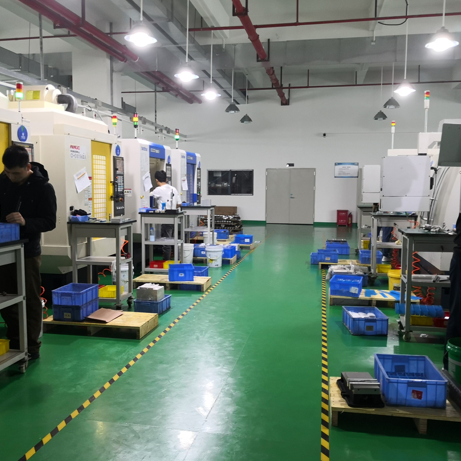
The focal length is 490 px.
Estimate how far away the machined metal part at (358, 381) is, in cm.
315.7
